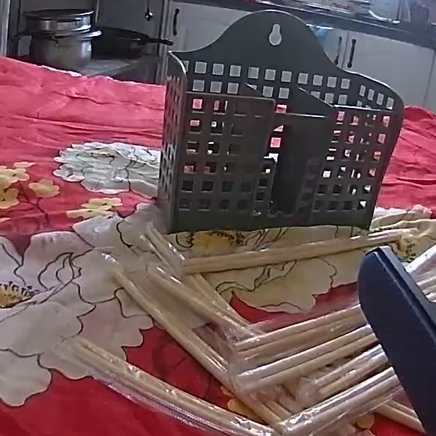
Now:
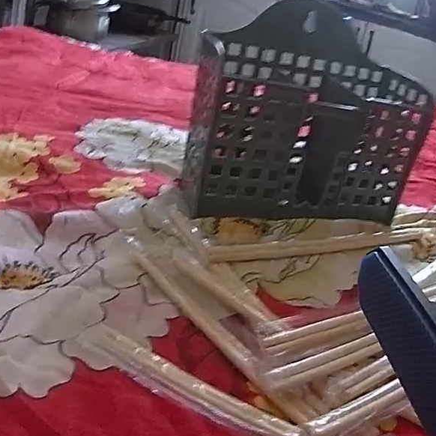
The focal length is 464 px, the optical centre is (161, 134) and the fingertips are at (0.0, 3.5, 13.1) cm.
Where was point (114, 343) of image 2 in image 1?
[90, 354]
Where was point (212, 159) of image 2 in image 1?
[183, 175]
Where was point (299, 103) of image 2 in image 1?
[265, 115]
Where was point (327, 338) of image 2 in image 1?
[299, 340]
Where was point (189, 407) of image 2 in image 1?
[161, 411]
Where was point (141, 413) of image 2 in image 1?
[115, 419]
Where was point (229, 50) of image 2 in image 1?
[196, 68]
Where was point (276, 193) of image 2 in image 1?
[249, 204]
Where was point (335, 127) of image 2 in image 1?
[306, 136]
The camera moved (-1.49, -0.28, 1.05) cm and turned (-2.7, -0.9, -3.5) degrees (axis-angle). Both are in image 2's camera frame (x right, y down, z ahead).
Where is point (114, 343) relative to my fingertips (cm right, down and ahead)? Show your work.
Same point in image 1: (90, 354)
Lens distortion: too large to triangulate
Depth: about 19.5 cm
Right of the camera: about -2.1 cm
Down from the camera: about 9.5 cm
From the fingertips = (right, down, depth) - fingertips = (-2.1, 9.5, 19.5) - (0.0, 3.5, 13.1) = (-2.1, 6.0, 6.4) cm
Between the fingers? no
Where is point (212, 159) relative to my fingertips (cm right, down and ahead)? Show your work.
Same point in image 1: (183, 175)
Lens distortion: small
Corrected for the turn = (183, 175) rotated by (2.7, 0.9, 3.5) degrees = (188, 155)
Parallax in x = 188 - 212 = -24 px
Pixels from centre = 188 - 161 = 27 px
Depth = (focal length * move right - pixels from centre * move ahead) / parallax = (464 * (-1.49) - 27 * 1.05) / (-24) = (-691.36 - 28.35) / (-24) = -719.71 / (-24) = 30.0 cm
Right of the camera = (x - centre x) * depth / focal length = (212 - 161) * 30.0 / 464 = 3.3 cm
Down from the camera = (y - centre y) * depth / focal length = (159 - 134) * 30.0 / 464 = 1.6 cm
From the fingertips = (right, down, depth) - fingertips = (3.3, 1.6, 30.0) - (0.0, 3.5, 13.1) = (3.3, -1.9, 16.9) cm
Between the fingers? no
